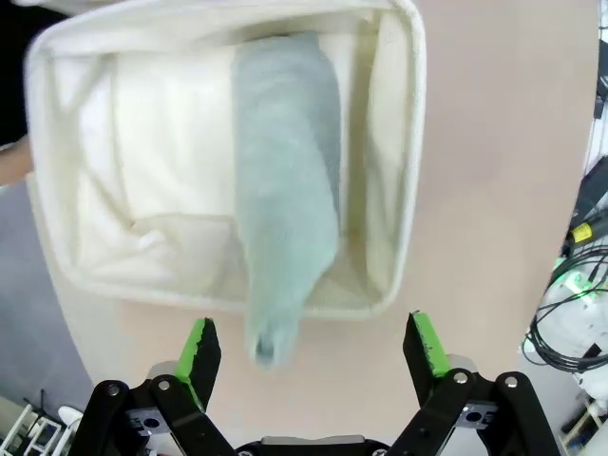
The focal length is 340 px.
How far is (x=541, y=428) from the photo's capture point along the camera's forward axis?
6.7 cm

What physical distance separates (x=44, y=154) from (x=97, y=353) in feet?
6.383

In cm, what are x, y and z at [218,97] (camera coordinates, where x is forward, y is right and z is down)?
(29.8, -7.9, -12.5)

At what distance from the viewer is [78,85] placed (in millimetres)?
239

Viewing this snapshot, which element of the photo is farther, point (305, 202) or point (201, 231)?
point (201, 231)

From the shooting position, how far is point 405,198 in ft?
0.671

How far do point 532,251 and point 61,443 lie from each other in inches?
119.25

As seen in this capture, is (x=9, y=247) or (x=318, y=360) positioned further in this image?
(x=9, y=247)

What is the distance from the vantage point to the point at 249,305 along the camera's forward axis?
0.173 m

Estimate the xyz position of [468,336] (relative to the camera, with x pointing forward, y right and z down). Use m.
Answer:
(0.425, 0.231, 0.147)

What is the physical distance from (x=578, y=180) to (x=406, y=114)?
1.031 ft

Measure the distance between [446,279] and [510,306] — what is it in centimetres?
12.3

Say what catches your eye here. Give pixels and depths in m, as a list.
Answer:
- teal towel (286, 181): 0.210 m

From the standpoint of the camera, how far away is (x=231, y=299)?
249mm

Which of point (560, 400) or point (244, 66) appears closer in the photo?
point (244, 66)

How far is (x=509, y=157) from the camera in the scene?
0.322 m

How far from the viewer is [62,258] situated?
0.250m

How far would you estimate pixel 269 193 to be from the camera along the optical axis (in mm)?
204
